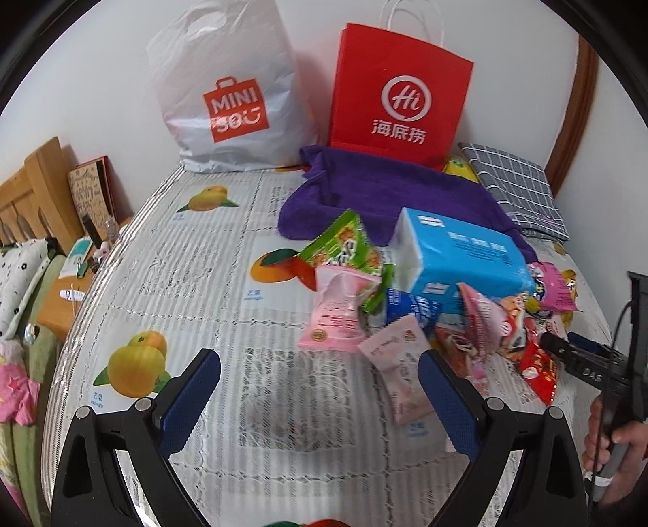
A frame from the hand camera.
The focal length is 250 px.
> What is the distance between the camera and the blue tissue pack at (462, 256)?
192 millimetres
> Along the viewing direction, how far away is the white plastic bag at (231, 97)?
271 millimetres
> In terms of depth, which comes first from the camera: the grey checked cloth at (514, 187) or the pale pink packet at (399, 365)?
the pale pink packet
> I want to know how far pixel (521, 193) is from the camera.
410 millimetres
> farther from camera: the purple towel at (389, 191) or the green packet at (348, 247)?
the purple towel
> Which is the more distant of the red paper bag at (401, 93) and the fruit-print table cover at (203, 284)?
the red paper bag
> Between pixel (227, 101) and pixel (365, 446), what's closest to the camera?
pixel (365, 446)
